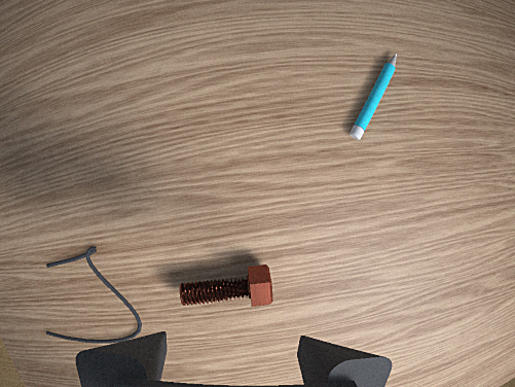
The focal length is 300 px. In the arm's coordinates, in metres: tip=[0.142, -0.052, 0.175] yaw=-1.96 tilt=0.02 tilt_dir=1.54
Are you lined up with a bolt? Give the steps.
Bolt: at (225, 290)
Where the gripper would land: (232, 288)
Error right in the picture: about -0.006 m
Error up in the picture: about -0.002 m
Picture right, in the arm's axes = (cos(yaw), sin(yaw)) = (cos(-1.96), sin(-1.96)) = (-0.379, -0.925)
Picture up, in the arm's axes = (-sin(yaw), cos(yaw)) = (0.925, -0.379)
Move = error right * picture right + error up * picture up = -0.006 * (-0.379, -0.925) + (-0.002) * (0.925, -0.379) = (0.000, 0.006) m
Target = tip + move = (0.142, -0.052) + (0.000, 0.006) = (0.142, -0.046) m
Distance to move = sqrt(0.000^2 + 0.006^2) = 0.006 m
Lined up (within 0.02 m)? 0.006 < 0.02, so yes
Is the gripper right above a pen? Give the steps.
Pen: at (373, 99)
Where the gripper would land: (232, 288)
Error right in the picture: about 0.108 m
Error up in the picture: about 0.160 m
Picture right, in the arm's axes = (cos(yaw), sin(yaw)) = (cos(-1.96), sin(-1.96)) = (-0.379, -0.925)
Picture up, in the arm's axes = (-sin(yaw), cos(yaw)) = (0.925, -0.379)
Move = error right * picture right + error up * picture up = 0.108 * (-0.379, -0.925) + 0.160 * (0.925, -0.379) = (0.107, -0.161) m
Target = tip + move = (0.142, -0.052) + (0.107, -0.161) = (0.249, -0.213) m
Distance to move = sqrt(0.107^2 + (-0.161)^2) = 0.193 m
Lined up (within 0.02 m)? 0.193 >= 0.02, so no
